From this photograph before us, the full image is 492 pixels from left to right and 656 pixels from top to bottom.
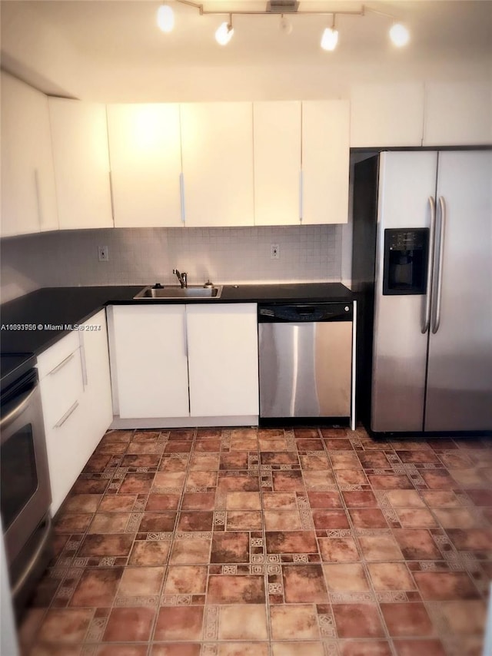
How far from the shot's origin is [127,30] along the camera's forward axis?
2.27m

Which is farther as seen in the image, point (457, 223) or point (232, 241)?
point (232, 241)

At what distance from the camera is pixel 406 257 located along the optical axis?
256 cm

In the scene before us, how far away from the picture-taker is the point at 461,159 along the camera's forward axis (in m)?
2.42

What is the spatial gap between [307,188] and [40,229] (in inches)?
55.6

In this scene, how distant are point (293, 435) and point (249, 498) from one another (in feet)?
2.17

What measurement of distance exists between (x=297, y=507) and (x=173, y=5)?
82.0 inches

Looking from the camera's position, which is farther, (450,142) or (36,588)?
(450,142)

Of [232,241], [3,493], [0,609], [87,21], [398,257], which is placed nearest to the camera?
[0,609]

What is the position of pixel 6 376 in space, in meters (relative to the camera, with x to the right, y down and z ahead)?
(-0.73, 0.15, 1.50)

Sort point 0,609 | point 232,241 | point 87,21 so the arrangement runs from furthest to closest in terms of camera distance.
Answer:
point 232,241, point 87,21, point 0,609

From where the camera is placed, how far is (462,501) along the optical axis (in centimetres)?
201

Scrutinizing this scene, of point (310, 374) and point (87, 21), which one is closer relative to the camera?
point (87, 21)

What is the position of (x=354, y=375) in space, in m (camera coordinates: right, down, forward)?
(0.62, 0.27, 2.81)

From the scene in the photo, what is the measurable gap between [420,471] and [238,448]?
0.93 meters

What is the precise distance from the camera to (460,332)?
8.52 ft

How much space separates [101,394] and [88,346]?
32cm

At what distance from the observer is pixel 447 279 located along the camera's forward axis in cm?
254

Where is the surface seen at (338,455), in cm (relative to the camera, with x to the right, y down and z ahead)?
(48, 66, 258)

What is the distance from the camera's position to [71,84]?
2512mm

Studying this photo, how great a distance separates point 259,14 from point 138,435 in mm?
2199

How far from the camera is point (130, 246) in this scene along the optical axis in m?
3.12

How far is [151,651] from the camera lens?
1.45m
